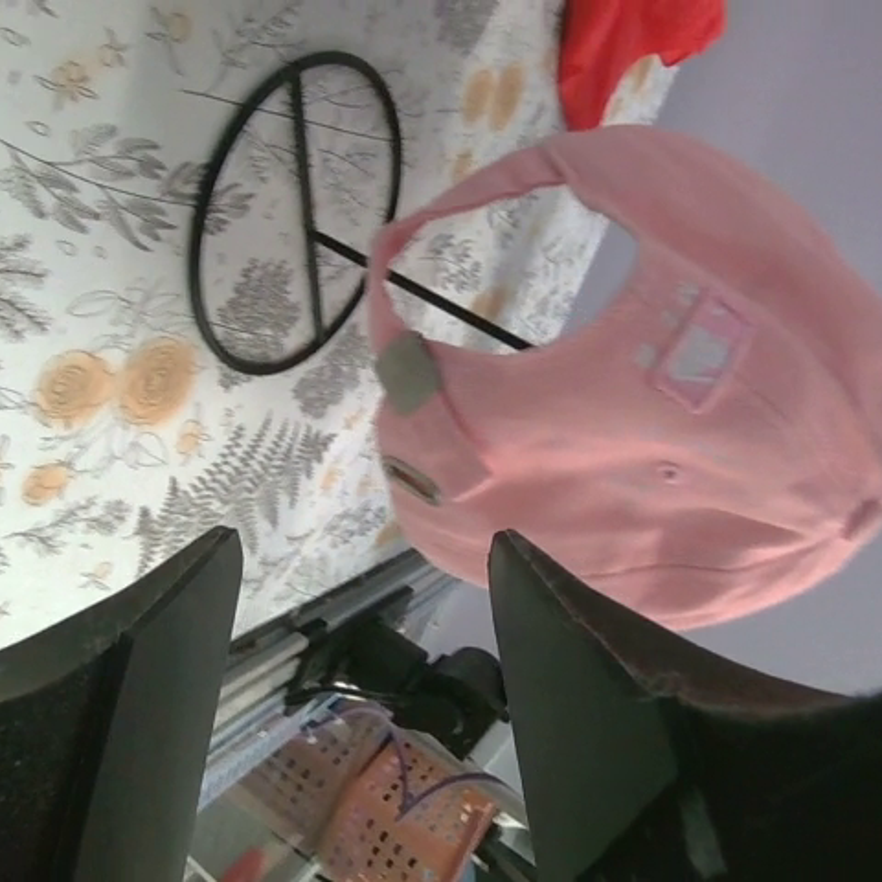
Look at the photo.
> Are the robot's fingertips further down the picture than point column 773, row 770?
no
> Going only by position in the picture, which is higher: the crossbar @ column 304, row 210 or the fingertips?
the crossbar @ column 304, row 210
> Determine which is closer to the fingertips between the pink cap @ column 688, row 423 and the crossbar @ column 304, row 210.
the pink cap
